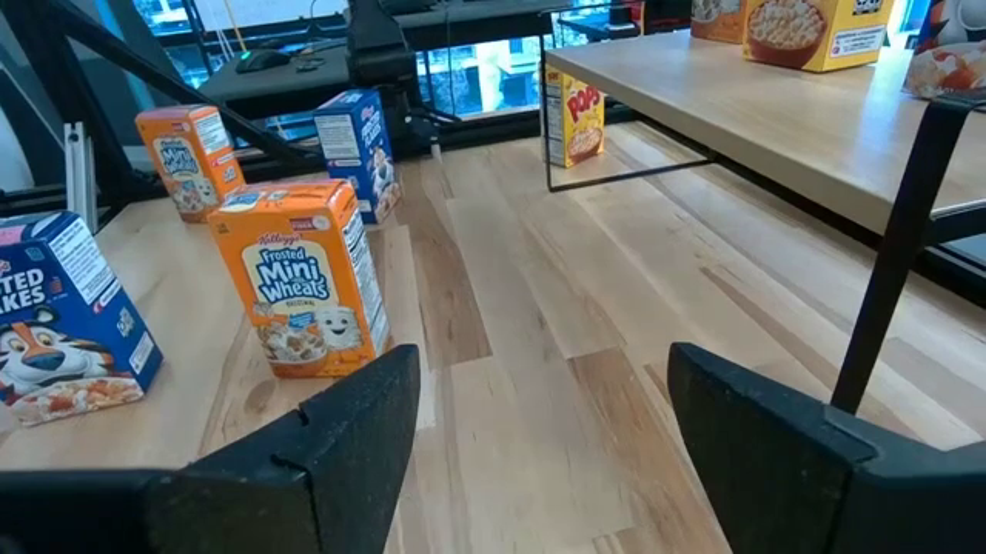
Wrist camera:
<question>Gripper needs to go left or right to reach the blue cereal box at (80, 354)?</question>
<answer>left</answer>
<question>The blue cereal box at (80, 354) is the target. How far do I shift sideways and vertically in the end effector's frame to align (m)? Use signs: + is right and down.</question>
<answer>[-0.270, 0.095]</answer>
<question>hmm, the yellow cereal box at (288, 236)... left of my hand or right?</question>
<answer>left</answer>
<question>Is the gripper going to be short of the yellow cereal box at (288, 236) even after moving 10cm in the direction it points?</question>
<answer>yes</answer>
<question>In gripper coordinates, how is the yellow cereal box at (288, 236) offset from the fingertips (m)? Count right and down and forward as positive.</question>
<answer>[-0.131, 0.021, 0.173]</answer>
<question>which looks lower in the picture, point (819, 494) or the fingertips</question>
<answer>point (819, 494)</answer>
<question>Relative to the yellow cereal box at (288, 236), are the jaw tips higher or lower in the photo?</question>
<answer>lower</answer>
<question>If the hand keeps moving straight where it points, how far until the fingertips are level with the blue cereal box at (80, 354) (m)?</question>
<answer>0.171</answer>
